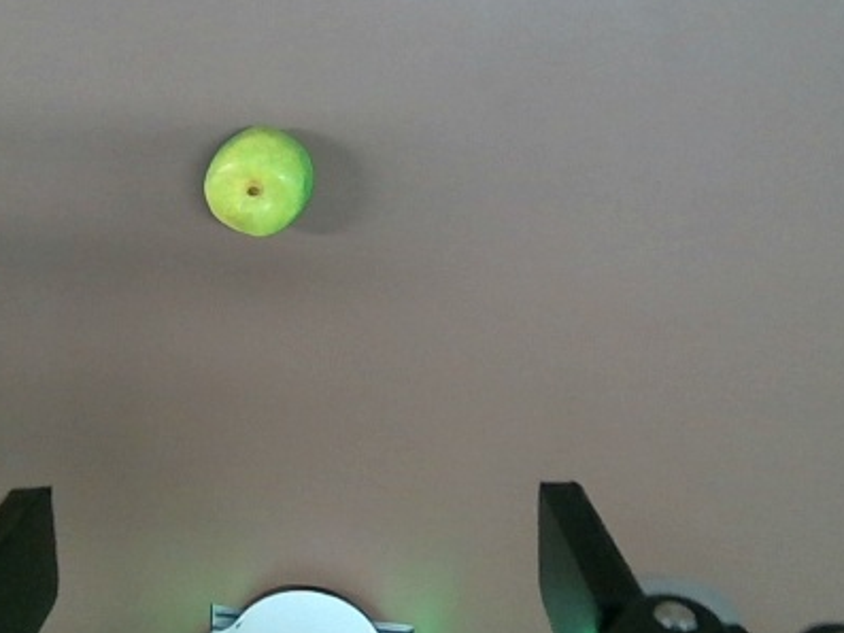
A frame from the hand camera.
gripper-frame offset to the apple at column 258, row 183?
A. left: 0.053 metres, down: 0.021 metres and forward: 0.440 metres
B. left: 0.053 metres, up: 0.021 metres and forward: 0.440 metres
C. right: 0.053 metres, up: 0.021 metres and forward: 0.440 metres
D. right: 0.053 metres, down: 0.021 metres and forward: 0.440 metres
B
